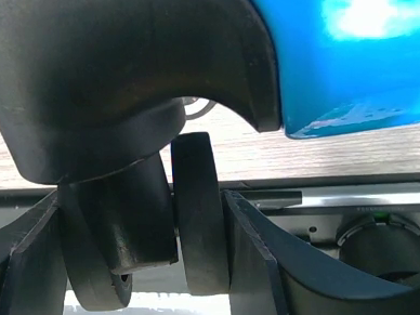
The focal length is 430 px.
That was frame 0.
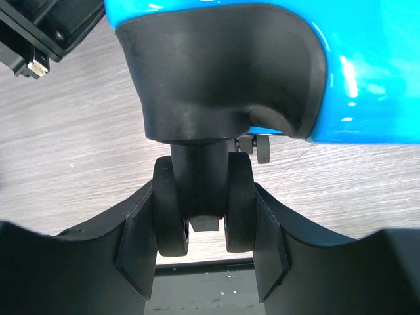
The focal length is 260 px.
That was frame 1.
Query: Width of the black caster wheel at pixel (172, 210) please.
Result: 1.2 cm.
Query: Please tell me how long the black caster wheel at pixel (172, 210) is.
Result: 4.6 cm.
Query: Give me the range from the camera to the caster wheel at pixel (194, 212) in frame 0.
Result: 11.6 cm.
